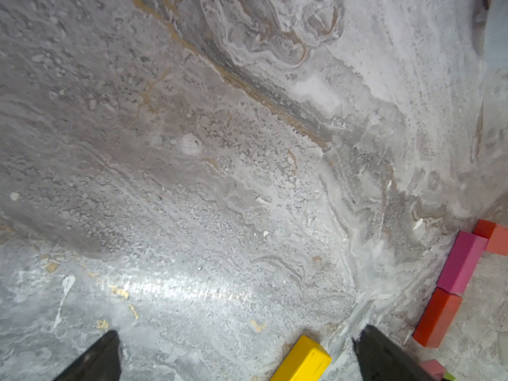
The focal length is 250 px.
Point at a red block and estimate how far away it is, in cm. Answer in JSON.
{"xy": [443, 306], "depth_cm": 25.7}
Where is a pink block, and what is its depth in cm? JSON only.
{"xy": [470, 244], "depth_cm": 24.6}
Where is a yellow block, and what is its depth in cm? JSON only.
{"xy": [301, 369], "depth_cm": 18.6}
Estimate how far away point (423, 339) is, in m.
0.265
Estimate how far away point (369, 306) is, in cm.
22.5
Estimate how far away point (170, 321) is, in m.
0.146
